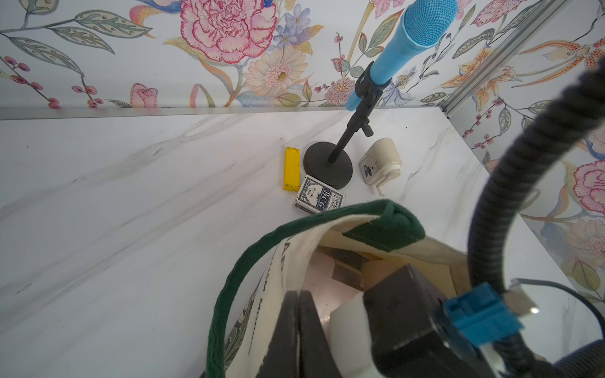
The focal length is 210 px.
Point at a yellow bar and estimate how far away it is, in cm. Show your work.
Pixel: (293, 152)
Opposite edges: (291, 191), (293, 148)
Size in pixels = sqrt((293 - 291)^2 + (191 - 148)^2) = 43 px
Real size: about 9.0 cm
Distance = focal length * real size / size in pixels = 210 * 9.0 / 43 = 44.0 cm
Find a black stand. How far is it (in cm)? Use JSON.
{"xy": [326, 162], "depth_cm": 45.1}
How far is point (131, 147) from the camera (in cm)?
36.7
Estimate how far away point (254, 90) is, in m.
0.479
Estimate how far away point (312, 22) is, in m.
0.396
